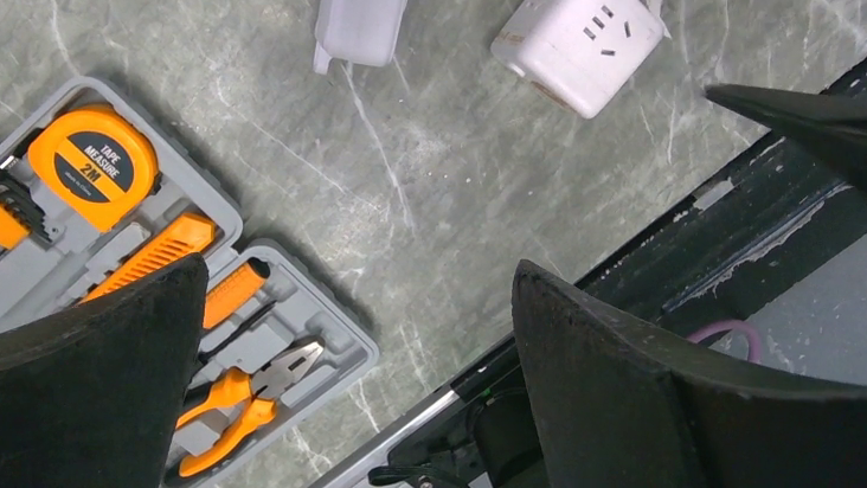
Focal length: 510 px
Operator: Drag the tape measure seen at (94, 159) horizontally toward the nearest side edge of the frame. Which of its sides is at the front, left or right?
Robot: left
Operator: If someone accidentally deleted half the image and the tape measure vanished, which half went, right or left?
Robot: left
